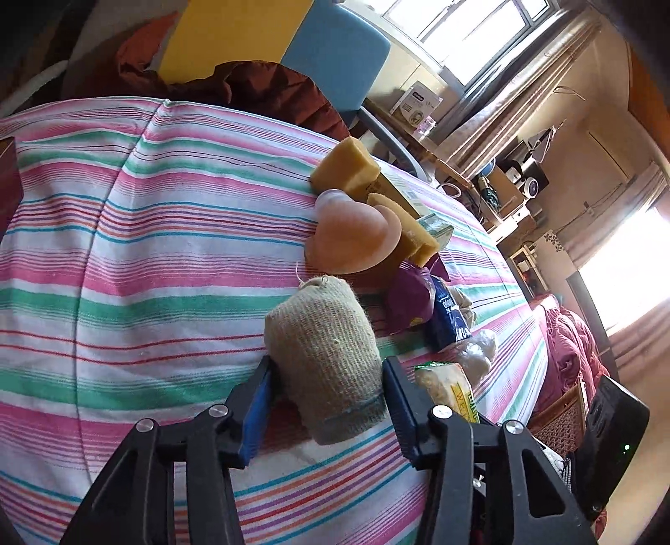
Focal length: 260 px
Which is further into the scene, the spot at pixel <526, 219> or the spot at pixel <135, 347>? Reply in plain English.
The more distant is the spot at pixel <526, 219>.
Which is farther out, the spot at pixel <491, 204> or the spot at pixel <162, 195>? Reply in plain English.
The farther one is the spot at pixel <491, 204>.
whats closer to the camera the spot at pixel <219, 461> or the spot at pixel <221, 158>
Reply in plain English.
The spot at pixel <219, 461> is closer to the camera.
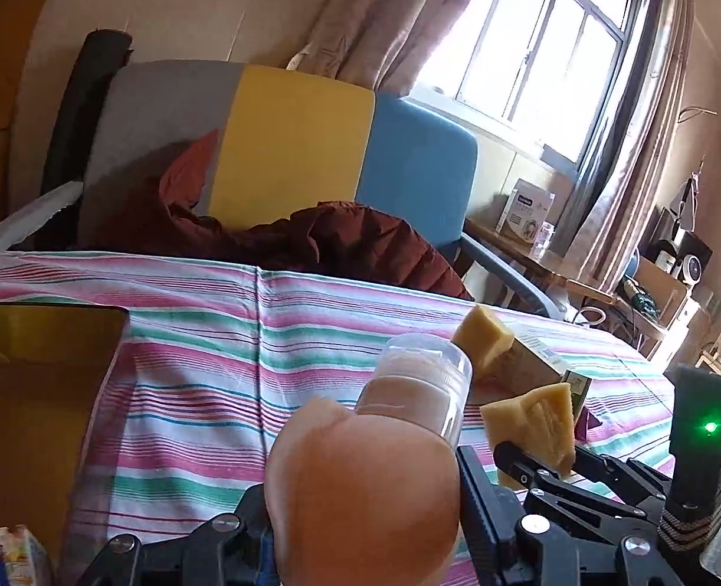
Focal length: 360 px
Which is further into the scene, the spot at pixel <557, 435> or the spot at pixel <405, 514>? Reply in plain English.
The more distant is the spot at pixel <557, 435>.
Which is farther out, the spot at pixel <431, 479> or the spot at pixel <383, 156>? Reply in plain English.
The farther one is the spot at pixel <383, 156>.
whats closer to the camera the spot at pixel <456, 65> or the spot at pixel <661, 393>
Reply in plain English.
The spot at pixel <661, 393> is closer to the camera.
